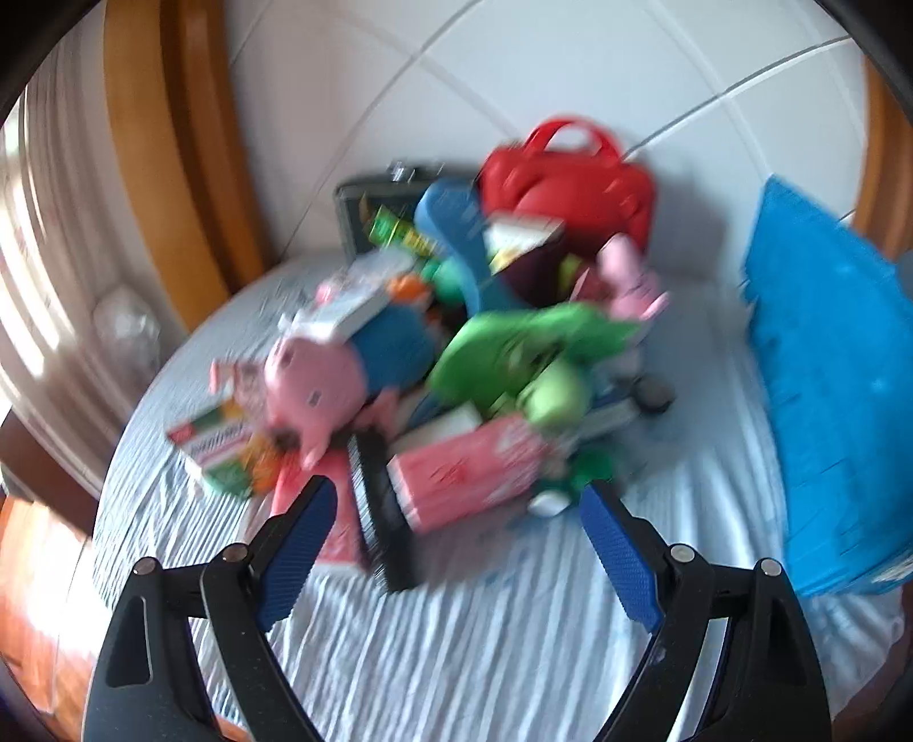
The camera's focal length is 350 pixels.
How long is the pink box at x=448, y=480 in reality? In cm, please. 12.5 centimeters.
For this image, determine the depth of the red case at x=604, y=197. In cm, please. 44.2 centimeters.
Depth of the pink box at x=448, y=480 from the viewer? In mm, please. 264 millimeters.
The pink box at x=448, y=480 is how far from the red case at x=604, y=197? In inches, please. 18.1 inches.
